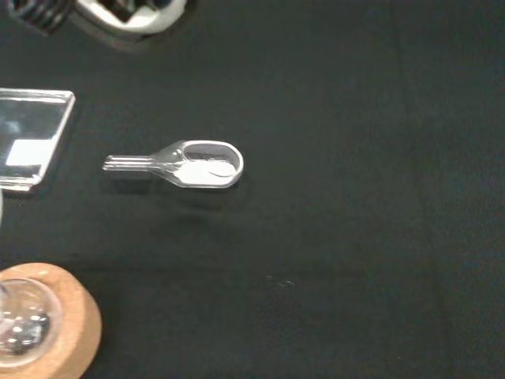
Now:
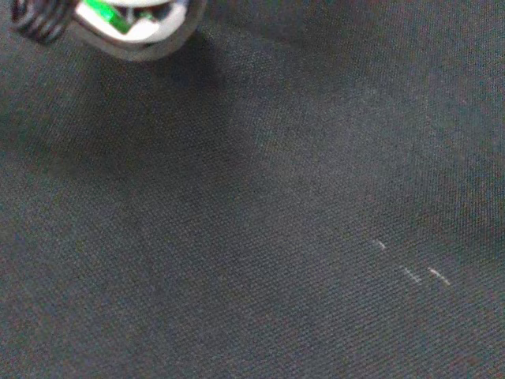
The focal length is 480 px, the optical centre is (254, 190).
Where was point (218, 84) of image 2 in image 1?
[208, 231]
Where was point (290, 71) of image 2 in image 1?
[233, 219]
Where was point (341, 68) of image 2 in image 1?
[251, 213]
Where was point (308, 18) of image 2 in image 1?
[237, 196]
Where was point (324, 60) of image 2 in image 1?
[245, 212]
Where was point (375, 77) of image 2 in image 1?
[265, 214]
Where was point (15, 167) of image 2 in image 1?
[148, 277]
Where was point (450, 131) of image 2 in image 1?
[295, 228]
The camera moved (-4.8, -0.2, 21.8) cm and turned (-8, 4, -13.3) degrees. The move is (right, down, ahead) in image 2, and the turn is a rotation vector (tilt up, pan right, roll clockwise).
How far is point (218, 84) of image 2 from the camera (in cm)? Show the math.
Match in image 1: (208, 231)
Lens distortion: small
With the camera's turn undone = (208, 231) rotated by (8, -4, 13.3) degrees = (174, 149)
Parallax in y = 149 - 84 = 65 px
Pixels from centre = 149 - 190 = -41 px
Depth = (focal length · move down - pixels from centre · move ahead) / parallax = (480 · (-0.2) - (-41) · 21.8) / 65 = (-96 - (-893.8)) / 65 = 797.8 / 65 = 12.3 cm
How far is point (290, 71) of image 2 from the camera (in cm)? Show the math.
Match in image 1: (233, 219)
Lens distortion: small
With the camera's turn undone = (233, 219) rotated by (8, -4, 13.3) degrees = (201, 143)
Parallax in x = 201 - 290 = -89 px
Pixels from centre = 201 - 254 = -53 px
Depth = (focal length · move right - pixels from centre · move ahead) / parallax = (480 · (-4.8) - (-53) · 21.8) / (-89) = (-2304 - (-1155.4)) / (-89) = -1148.6 / (-89) = 12.9 cm
